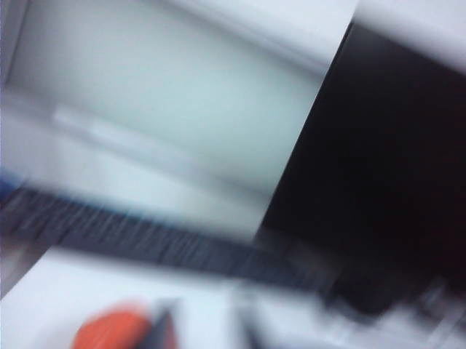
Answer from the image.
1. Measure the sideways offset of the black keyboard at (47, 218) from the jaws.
left: 21.8 centimeters
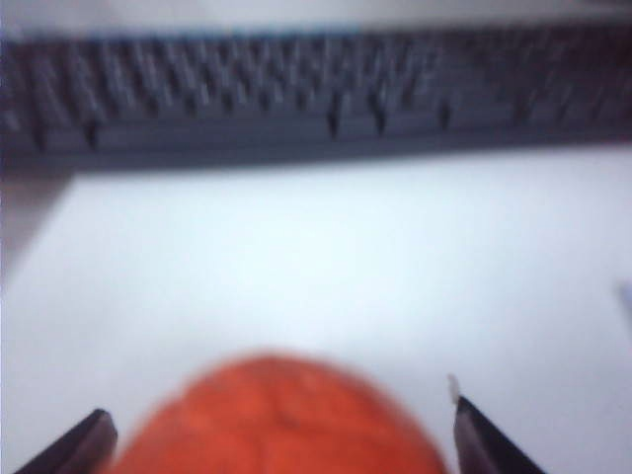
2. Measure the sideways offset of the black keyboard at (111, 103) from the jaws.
left: 10.3 centimeters
